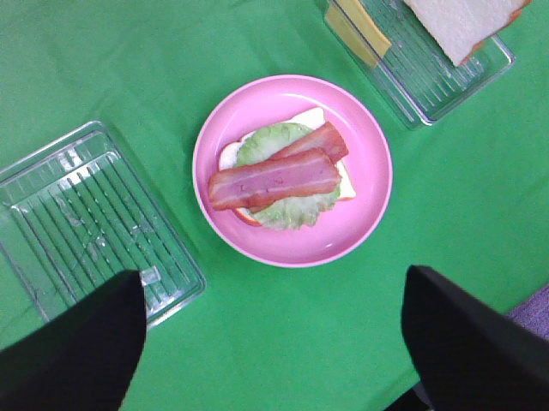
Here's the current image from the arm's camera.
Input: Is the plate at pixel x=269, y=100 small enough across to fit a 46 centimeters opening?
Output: Yes
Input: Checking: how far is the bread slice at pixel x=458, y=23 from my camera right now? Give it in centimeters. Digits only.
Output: 47.4
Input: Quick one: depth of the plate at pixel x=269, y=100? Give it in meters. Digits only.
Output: 0.465
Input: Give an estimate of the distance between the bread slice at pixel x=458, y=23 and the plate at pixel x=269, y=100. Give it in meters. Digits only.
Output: 0.227
